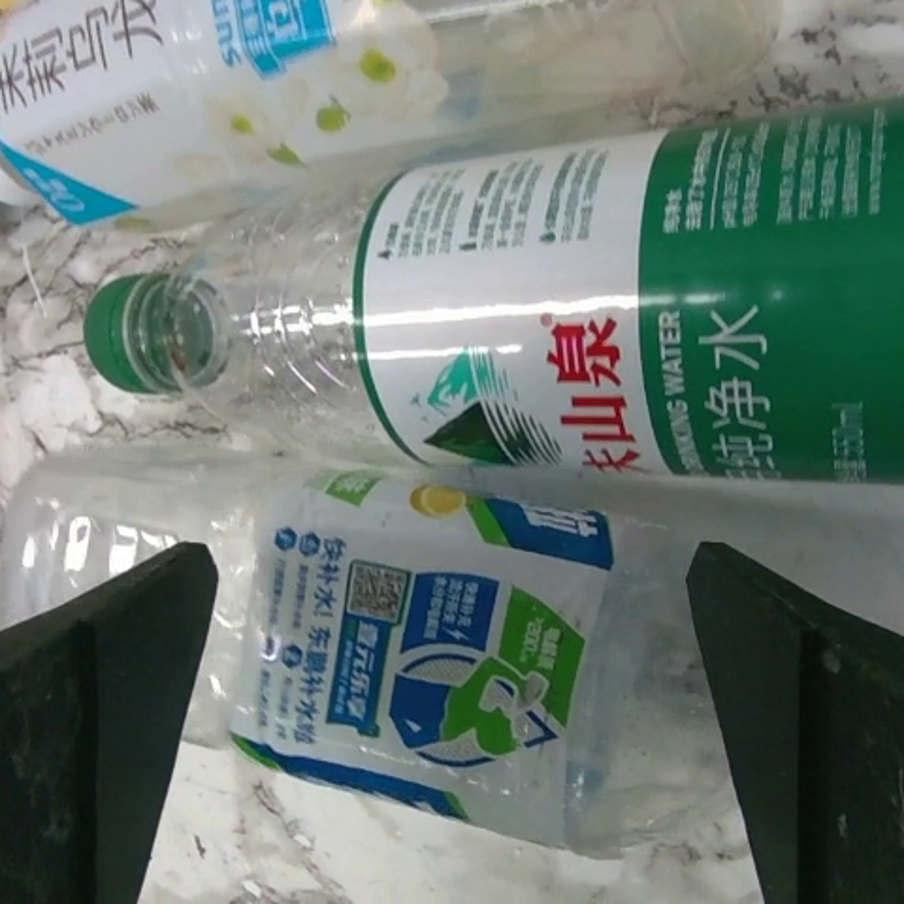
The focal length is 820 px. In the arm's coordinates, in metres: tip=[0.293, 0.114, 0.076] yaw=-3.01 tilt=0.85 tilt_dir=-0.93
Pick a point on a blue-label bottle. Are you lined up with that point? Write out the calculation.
Blue-label bottle: pixel (434, 660)
Going straight down, the gripper lands at: (452, 555)
Offset right in the picture ≈ -0.002 m
Offset up in the picture ≈ -0.019 m
Picture right, in the arm's axes = (cos(yaw), sin(yaw)) = (cos(-3.01), sin(-3.01)) = (-0.991, -0.131)
Picture up, in the arm's axes = (-sin(yaw), cos(yaw)) = (0.131, -0.991)
Move = offset right × picture right + offset up × picture up = -0.002 × (-0.991, -0.131) + (-0.019) × (0.131, -0.991) = (-0.001, 0.019) m
Target = tip + move = (0.293, 0.114) + (-0.001, 0.019) = (0.292, 0.133) m
Length of the move = √((-0.001)² + 0.019²) = 0.019 m
Lined up (within 0.02 m)? 0.019 < 0.02, so yes
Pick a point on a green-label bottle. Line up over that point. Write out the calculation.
Green-label bottle: pixel (699, 304)
Going straight down, the gripper lands at: (452, 555)
Offset right in the picture ≈ 0.044 m
Offset up in the picture ≈ 0.045 m
Picture right, in the arm's axes = (cos(yaw), sin(yaw)) = (cos(-3.01), sin(-3.01)) = (-0.991, -0.131)
Picture up, in the arm's axes = (-sin(yaw), cos(yaw)) = (0.131, -0.991)
Move = offset right × picture right + offset up × picture up = 0.044 × (-0.991, -0.131) + 0.045 × (0.131, -0.991) = (-0.038, -0.050) m
Target = tip + move = (0.293, 0.114) + (-0.038, -0.050) = (0.255, 0.064) m
Length of the move = √((-0.038)² + (-0.050)²) = 0.063 m
Lined up before moving (within 0.02 m)? 0.063 ≥ 0.02, so no
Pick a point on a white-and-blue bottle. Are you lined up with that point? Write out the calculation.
White-and-blue bottle: pixel (208, 78)
Going straight down, the gripper lands at: (452, 555)
Offset right in the picture ≈ -0.053 m
Offset up in the picture ≈ 0.091 m
Picture right, in the arm's axes = (cos(yaw), sin(yaw)) = (cos(-3.01), sin(-3.01)) = (-0.991, -0.131)
Picture up, in the arm's axes = (-sin(yaw), cos(yaw)) = (0.131, -0.991)
Move = offset right × picture right + offset up × picture up = -0.053 × (-0.991, -0.131) + 0.091 × (0.131, -0.991) = (0.064, -0.083) m
Target = tip + move = (0.293, 0.114) + (0.064, -0.083) = (0.357, 0.031) m
Length of the move = √(0.064² + (-0.083)²) = 0.105 m
Lined up (within 0.02 m)? 0.105 ≥ 0.02, so no
